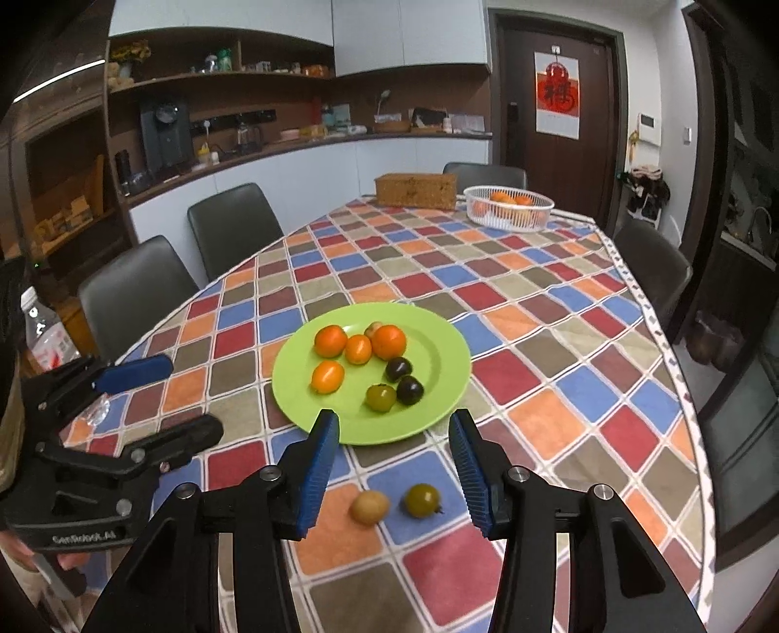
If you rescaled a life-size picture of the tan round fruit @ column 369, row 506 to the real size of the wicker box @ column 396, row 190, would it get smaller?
No.
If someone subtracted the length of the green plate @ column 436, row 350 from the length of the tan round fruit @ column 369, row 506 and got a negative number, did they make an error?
No.
